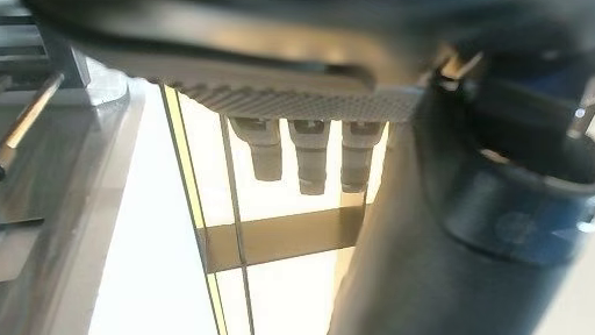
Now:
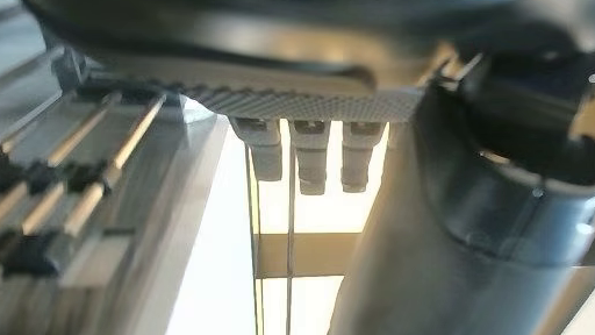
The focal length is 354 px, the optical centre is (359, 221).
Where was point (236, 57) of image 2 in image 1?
on the gripper
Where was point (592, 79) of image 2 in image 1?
on the gripper
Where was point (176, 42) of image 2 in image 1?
on the gripper
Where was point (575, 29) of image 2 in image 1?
on the gripper
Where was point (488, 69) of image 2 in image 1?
on the gripper
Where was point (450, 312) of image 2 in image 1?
on the gripper
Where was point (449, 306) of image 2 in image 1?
on the gripper
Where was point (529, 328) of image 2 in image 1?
on the gripper
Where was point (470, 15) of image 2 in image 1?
on the gripper
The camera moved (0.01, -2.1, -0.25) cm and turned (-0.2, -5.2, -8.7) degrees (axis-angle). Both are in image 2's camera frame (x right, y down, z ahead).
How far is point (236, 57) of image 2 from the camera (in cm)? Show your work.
Match in image 1: it moves with the camera, so can't triangulate
Depth by eye ≈ 5.0 cm
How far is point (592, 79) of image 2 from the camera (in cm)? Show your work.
Match in image 1: it moves with the camera, so can't triangulate
Depth by eye ≈ 5.2 cm
